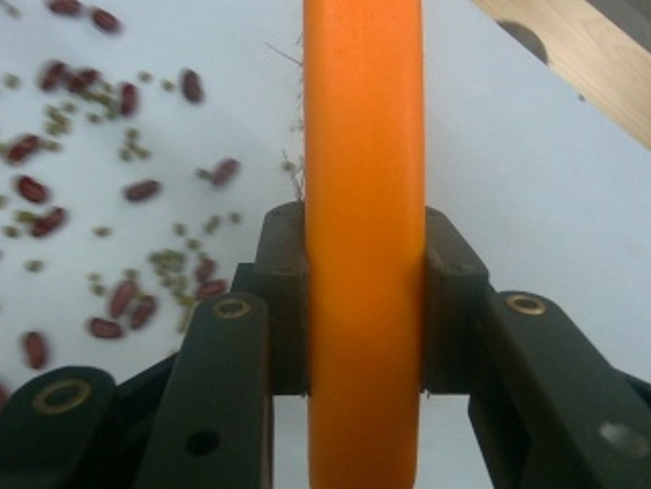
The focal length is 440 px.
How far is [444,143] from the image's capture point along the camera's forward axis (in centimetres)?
24.4

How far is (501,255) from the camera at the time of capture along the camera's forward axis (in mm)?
232

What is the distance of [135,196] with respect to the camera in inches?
7.82

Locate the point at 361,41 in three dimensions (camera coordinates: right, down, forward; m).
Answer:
(0.005, -0.030, 0.065)

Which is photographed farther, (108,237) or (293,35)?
(293,35)

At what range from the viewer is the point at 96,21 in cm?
21.8

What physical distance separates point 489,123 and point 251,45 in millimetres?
140

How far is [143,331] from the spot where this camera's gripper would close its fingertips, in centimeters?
11.4

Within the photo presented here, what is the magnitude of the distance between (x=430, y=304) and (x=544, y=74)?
0.267 meters

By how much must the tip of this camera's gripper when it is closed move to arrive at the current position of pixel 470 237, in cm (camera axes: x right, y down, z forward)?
(6.8, -1.0, 11.8)

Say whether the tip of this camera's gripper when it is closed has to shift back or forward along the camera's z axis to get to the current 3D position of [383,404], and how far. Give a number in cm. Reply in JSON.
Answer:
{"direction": "back", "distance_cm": 4.3}

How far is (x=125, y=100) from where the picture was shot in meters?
0.210

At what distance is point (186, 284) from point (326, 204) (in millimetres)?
143

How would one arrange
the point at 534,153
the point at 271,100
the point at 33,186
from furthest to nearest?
the point at 534,153 → the point at 271,100 → the point at 33,186

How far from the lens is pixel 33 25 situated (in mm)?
211

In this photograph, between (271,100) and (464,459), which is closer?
(464,459)

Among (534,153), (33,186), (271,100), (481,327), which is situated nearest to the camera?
(481,327)

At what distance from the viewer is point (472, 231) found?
0.231 m

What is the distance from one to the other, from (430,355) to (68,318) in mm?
166

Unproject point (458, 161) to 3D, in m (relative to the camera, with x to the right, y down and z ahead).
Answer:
(0.073, -0.045, 0.242)

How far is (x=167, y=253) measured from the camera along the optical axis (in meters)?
0.195

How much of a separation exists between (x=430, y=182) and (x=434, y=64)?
76mm

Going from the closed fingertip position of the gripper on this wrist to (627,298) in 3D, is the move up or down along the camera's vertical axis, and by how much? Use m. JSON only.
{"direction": "down", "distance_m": 0.023}

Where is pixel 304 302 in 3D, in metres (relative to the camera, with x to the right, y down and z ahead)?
(-0.003, 0.008, 0.064)

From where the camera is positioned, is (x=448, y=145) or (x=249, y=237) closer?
(x=249, y=237)

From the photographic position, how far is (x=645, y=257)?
0.252 metres
